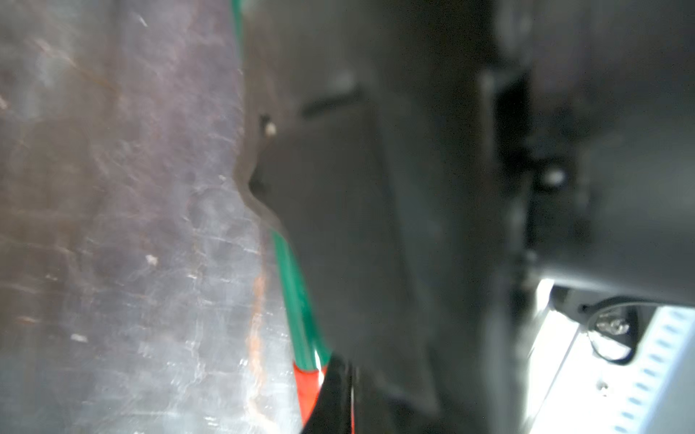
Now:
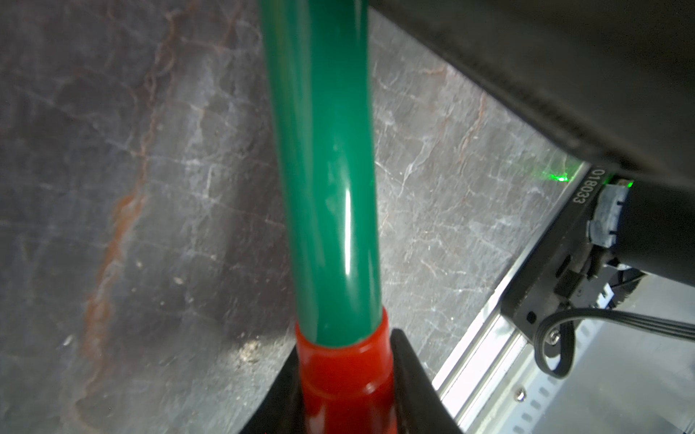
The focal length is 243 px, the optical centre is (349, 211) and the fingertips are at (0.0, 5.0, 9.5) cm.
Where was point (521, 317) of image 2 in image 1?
[573, 309]
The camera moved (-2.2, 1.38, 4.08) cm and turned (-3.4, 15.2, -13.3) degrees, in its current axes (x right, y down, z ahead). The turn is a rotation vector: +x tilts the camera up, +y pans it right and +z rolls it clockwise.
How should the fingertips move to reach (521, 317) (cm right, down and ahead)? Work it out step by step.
Same point in image 1: (573, 309)
Lens distortion: small
With the camera's turn undone = (573, 309) rotated by (3.4, -15.2, 13.3) degrees = (452, 312)
Parallax in x = 452 − 521 = -69 px
Pixels from centre = 452 − 349 = 103 px
Depth = (focal length × move right − pixels from centre × move ahead) / parallax = (243 × (-2.2) − 103 × 4.08) / (-69) = (-534.6 − 420.24) / (-69) = -954.84 / (-69) = 13.8 cm
Right of the camera ≈ 9.8 cm
Down from the camera ≈ 5.6 cm
From the fingertips = (right, down, depth) − fingertips = (9.8, 5.6, 13.8) − (0.0, 5.0, 9.5) = (9.8, 0.6, 4.3) cm
Between the fingers? no
